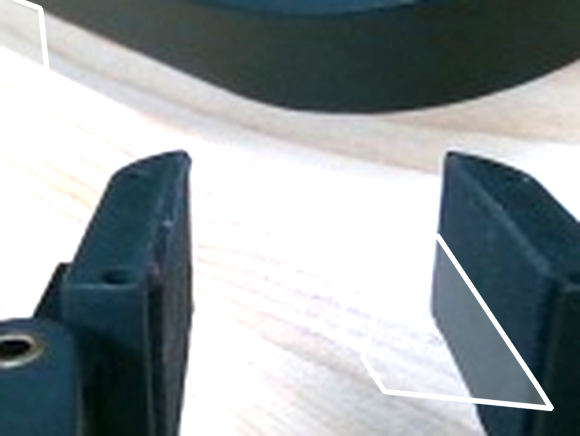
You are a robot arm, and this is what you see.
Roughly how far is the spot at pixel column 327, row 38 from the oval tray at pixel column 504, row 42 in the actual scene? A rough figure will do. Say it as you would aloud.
three centimetres

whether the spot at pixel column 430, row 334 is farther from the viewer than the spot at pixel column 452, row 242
yes

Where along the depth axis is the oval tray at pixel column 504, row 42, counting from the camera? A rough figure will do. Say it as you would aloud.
fifteen centimetres

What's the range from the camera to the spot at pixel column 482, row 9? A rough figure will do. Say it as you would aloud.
fourteen centimetres

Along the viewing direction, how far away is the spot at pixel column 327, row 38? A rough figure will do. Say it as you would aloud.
fifteen centimetres

